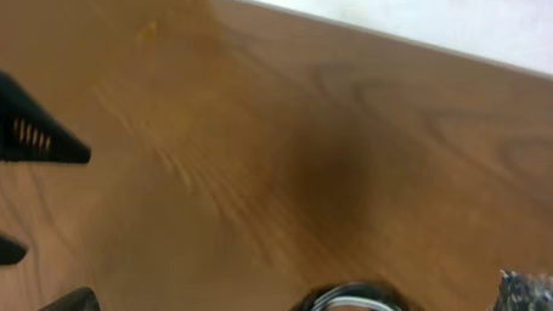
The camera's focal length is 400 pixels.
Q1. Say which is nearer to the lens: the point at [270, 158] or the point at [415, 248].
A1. the point at [415, 248]

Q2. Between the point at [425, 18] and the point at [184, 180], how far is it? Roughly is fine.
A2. approximately 39 centimeters

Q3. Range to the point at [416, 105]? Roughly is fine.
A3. approximately 48 centimeters

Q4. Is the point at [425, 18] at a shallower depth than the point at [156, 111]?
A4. yes

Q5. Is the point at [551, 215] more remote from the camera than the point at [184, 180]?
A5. no

